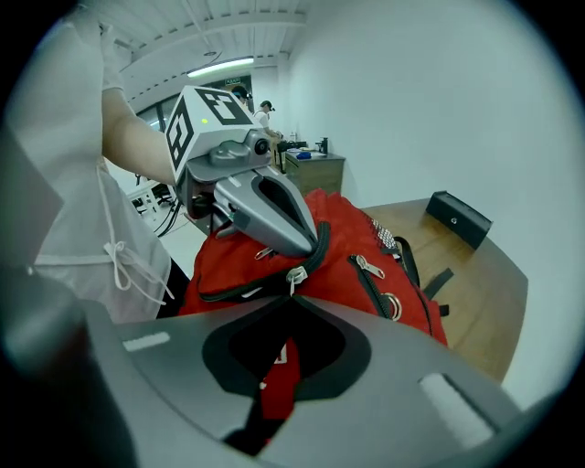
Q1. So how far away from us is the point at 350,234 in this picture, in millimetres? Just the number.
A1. 182

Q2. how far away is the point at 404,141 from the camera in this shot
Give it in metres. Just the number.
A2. 0.573

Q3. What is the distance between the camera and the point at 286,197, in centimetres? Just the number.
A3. 14.9

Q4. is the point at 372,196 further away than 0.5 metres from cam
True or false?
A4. true

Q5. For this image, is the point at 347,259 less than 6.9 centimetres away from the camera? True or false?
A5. false

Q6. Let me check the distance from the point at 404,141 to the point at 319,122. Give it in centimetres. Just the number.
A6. 125.4

